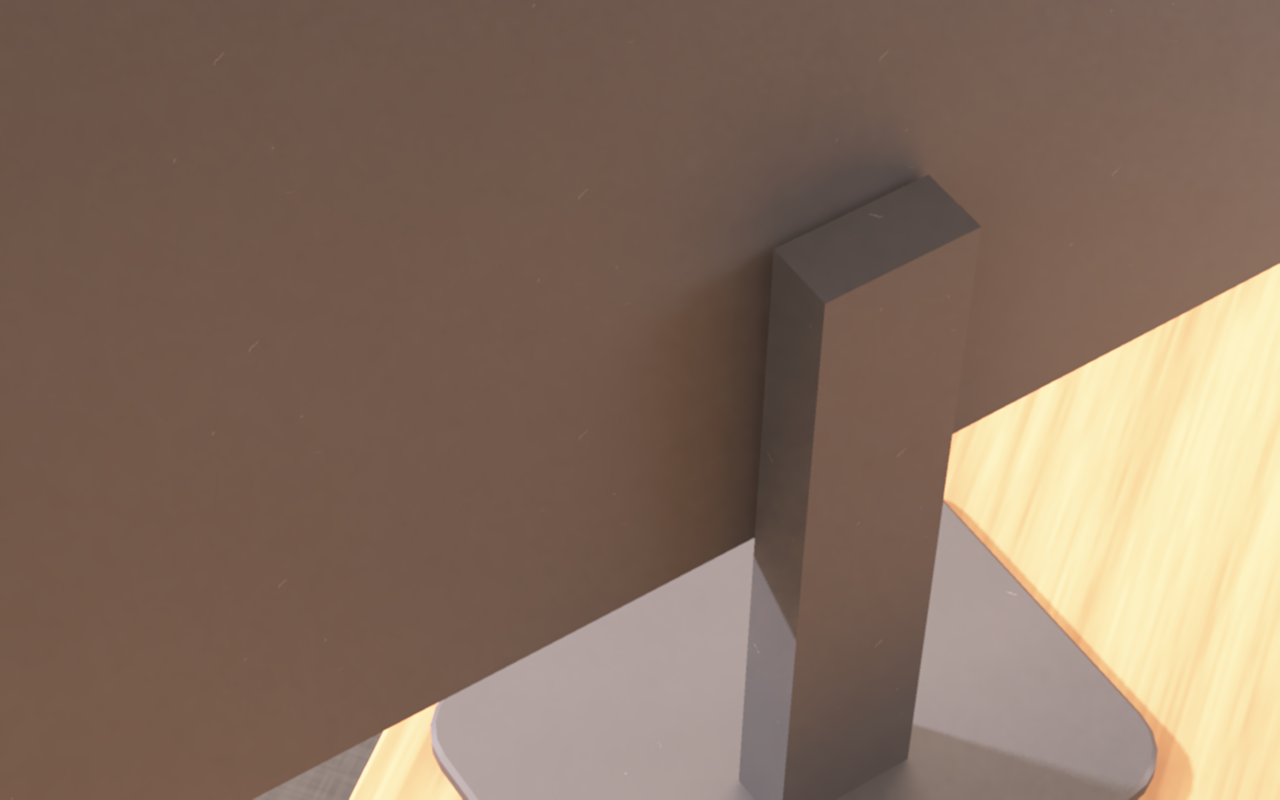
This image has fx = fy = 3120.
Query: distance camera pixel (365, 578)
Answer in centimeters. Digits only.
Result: 88.1
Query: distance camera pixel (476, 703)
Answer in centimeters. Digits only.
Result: 111.1
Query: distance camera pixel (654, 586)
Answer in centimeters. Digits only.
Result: 97.5
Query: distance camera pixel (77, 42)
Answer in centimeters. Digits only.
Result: 68.2
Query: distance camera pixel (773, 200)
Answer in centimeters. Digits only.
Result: 87.3
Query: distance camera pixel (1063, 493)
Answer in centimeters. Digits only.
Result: 119.0
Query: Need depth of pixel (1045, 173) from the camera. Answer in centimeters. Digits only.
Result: 94.6
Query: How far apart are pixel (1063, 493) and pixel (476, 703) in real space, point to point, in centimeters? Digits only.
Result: 24.4
